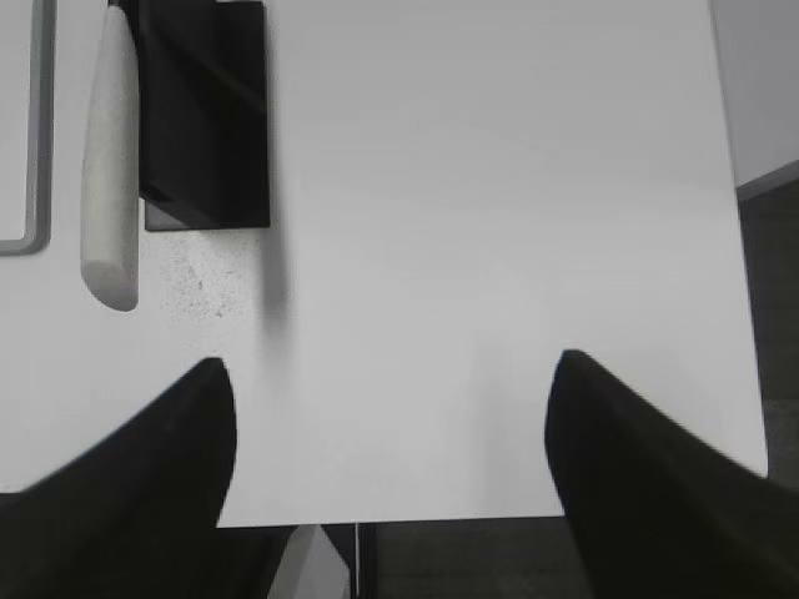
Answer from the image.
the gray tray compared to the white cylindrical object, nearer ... the white cylindrical object
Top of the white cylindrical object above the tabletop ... 150 millimeters
